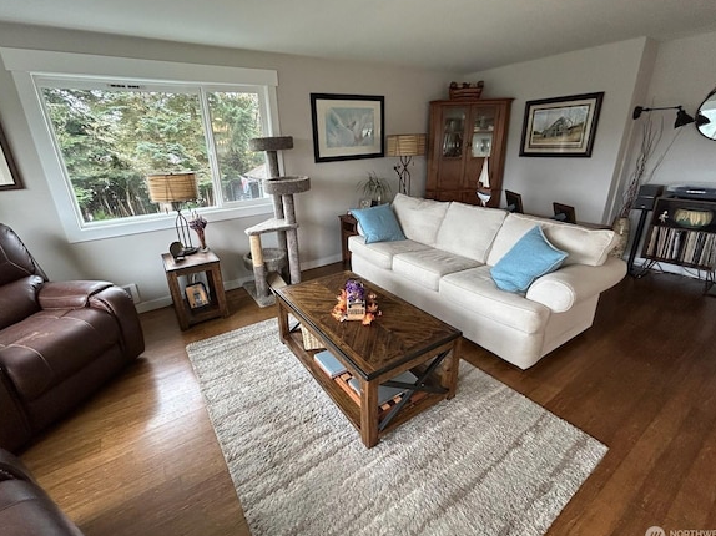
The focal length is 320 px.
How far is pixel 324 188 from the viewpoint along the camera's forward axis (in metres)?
3.64

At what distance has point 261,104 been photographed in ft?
10.1

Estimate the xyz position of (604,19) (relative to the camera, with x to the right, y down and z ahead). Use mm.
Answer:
(1837, -1869, 2431)

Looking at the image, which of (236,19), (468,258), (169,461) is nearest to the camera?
(169,461)

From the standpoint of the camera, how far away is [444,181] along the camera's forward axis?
429cm

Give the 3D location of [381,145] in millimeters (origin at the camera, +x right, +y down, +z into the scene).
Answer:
(271, -1528, 3932)

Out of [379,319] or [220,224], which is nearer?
[379,319]

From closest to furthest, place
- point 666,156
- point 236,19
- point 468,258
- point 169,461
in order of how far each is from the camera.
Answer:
point 169,461 < point 236,19 < point 468,258 < point 666,156

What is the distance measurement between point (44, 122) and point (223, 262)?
1.68 m

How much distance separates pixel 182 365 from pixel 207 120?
215cm

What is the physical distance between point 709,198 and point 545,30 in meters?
2.01

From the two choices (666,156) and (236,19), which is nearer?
(236,19)

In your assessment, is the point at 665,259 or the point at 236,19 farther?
the point at 665,259

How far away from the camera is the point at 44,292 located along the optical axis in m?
1.97

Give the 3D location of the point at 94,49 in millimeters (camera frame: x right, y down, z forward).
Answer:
(-1941, -1606, 2207)

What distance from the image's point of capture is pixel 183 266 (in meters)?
2.40

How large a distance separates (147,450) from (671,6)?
13.8ft

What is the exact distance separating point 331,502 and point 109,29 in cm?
321

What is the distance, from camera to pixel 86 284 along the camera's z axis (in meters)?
2.01

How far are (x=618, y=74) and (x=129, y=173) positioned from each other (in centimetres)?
458

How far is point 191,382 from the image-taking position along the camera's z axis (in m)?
2.00

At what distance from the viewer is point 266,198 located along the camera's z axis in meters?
3.34

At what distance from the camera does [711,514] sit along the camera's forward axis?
131 centimetres
